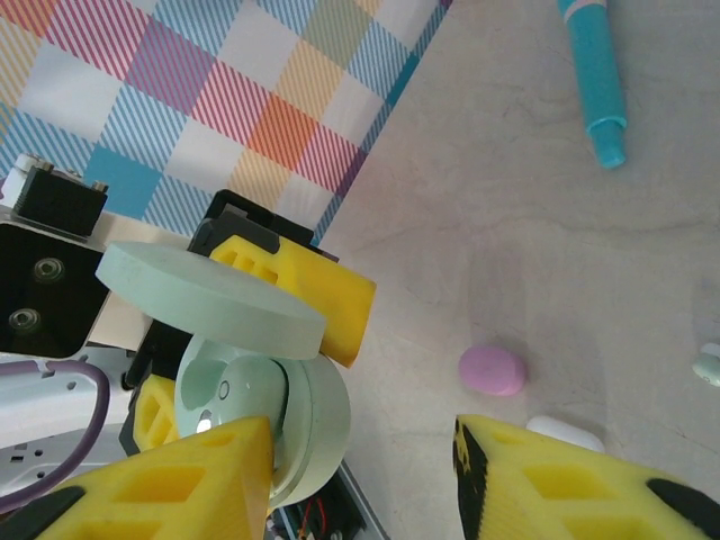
Q: I'm trying to figure out how much farther back the spot at pixel (384, 142) is than the spot at pixel (684, 260). Any idea? Answer in a sentence.
A: Relative to the camera, the spot at pixel (384, 142) is deeper than the spot at pixel (684, 260) by 35.0 centimeters.
Q: Of the two, the spot at pixel (62, 371) and the spot at pixel (399, 311), which is closest to the camera? Answer in a sentence.
A: Out of the spot at pixel (62, 371) and the spot at pixel (399, 311), closest to the camera is the spot at pixel (62, 371).
Q: Estimate how far from the lens the spot at pixel (432, 432) is. Answer in a sentence.
A: Judging by eye, the spot at pixel (432, 432) is 44.4 centimeters from the camera.
